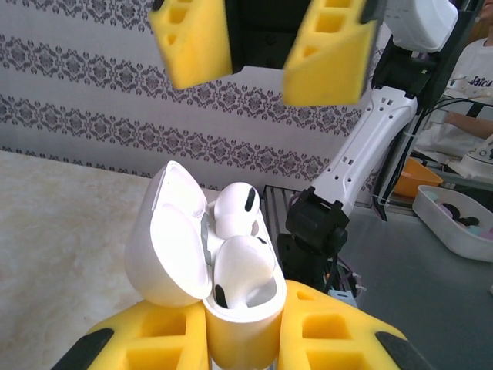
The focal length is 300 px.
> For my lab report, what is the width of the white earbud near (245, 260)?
About 0.014m.
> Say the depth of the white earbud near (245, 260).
Somewhere near 0.072m.
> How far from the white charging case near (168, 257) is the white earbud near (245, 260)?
Around 0.018m.
